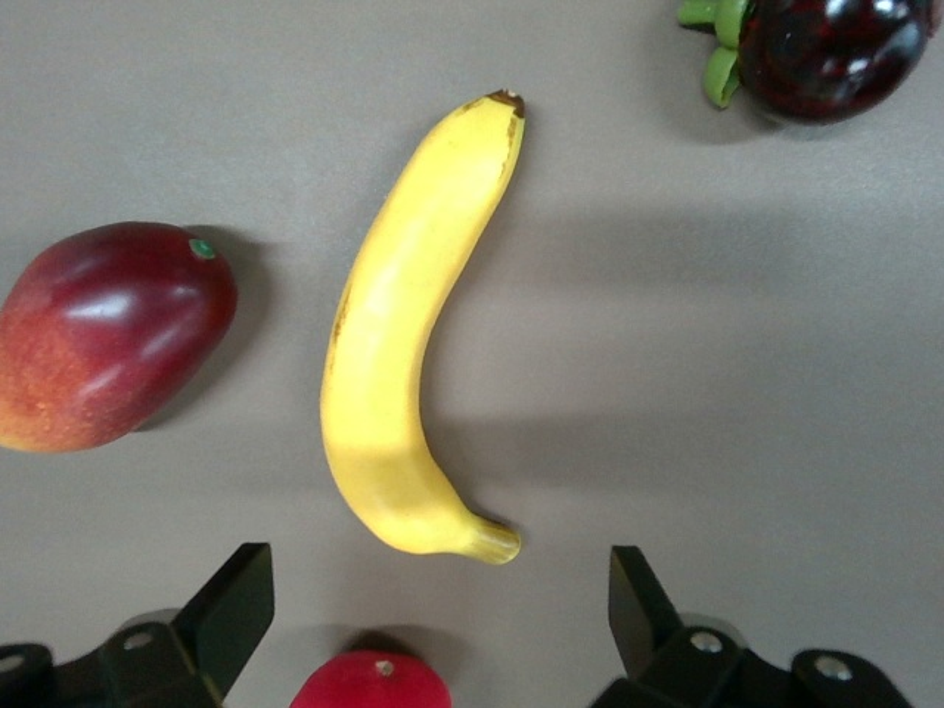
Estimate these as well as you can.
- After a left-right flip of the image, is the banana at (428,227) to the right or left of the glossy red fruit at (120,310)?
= left
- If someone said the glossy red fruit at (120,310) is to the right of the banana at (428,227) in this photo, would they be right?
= no
